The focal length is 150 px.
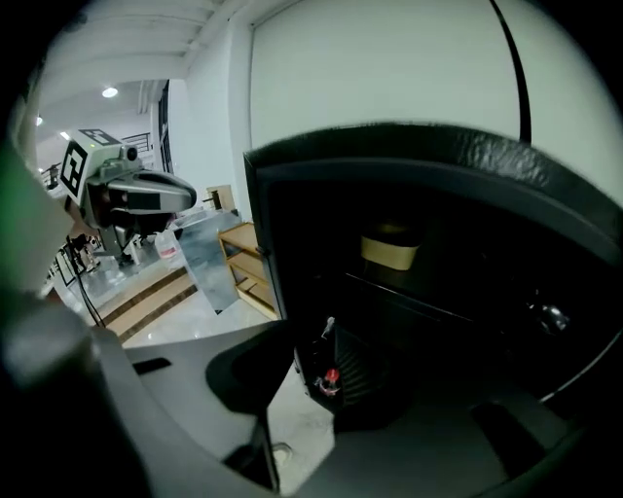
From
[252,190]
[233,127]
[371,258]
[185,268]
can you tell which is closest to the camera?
[252,190]

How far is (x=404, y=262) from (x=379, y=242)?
0.188 feet

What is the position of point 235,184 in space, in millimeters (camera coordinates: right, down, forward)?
(-663, -569, 1082)

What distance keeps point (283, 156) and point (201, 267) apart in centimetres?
123.8

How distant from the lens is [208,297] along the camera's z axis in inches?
42.23

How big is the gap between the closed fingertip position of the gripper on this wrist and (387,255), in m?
0.20

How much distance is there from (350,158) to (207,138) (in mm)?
1814

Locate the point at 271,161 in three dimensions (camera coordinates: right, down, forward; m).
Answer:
(-0.037, -0.077, 0.111)

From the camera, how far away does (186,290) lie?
4.321ft

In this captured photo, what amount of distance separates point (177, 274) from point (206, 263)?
1012 mm

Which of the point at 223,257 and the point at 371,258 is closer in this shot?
the point at 371,258

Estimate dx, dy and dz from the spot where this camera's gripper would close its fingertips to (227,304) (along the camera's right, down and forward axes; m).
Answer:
(-0.824, 0.454, 1.136)

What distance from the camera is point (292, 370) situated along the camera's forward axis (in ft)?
2.63

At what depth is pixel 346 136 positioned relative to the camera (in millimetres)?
71

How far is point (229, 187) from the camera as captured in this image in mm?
1128

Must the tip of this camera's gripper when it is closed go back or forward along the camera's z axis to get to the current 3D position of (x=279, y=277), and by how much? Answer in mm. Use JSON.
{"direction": "forward", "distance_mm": 77}

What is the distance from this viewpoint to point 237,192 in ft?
3.64

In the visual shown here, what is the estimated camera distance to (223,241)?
1072mm

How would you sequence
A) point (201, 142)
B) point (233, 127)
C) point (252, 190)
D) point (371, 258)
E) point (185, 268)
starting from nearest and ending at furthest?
point (252, 190), point (371, 258), point (233, 127), point (201, 142), point (185, 268)

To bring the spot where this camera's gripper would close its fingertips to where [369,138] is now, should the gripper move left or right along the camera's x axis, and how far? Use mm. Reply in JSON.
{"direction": "right", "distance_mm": 37}

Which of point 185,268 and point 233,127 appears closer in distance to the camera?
point 233,127

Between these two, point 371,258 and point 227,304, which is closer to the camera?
point 371,258

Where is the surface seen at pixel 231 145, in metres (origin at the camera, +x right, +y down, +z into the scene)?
(-0.658, -0.848, 0.923)

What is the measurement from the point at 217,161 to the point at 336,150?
1.58m

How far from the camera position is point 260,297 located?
1327 mm

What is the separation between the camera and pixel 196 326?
1032 millimetres

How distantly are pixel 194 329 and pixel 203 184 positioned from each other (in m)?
1.57
